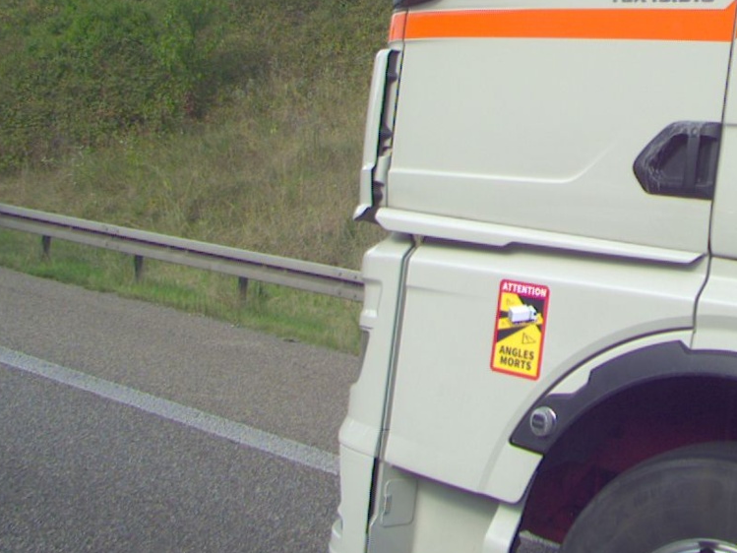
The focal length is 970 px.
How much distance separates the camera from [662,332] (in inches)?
93.1

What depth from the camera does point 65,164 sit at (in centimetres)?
2025

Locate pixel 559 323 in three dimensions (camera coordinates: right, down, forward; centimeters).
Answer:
(51, 12, 255)

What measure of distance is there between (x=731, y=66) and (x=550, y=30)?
1.81 feet

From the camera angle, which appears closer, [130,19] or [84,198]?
[84,198]

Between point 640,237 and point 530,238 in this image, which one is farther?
point 530,238

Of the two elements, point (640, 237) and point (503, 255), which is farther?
point (503, 255)

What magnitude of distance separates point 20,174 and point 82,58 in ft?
11.4

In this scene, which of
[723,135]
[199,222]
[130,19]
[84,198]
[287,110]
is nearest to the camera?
[723,135]

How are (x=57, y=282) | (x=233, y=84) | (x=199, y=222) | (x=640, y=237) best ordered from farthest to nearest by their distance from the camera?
(x=233, y=84) → (x=199, y=222) → (x=57, y=282) → (x=640, y=237)

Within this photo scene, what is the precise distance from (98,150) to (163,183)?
361 cm

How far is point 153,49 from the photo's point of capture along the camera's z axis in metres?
22.8

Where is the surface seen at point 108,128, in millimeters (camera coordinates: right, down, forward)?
(-5621, -3215, 23045)

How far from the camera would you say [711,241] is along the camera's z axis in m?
2.31

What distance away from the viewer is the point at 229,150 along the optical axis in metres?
20.4

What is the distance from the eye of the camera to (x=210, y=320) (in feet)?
37.6

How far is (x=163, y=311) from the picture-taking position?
1114cm

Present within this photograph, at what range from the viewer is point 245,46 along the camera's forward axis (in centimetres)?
2543

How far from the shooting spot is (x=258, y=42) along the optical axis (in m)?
25.2

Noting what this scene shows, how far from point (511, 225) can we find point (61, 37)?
976 inches

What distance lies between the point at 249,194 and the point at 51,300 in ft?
25.4

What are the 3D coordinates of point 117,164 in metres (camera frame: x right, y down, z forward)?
(-4.94, -2.20, 20.94)

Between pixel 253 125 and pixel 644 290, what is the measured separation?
1987 cm
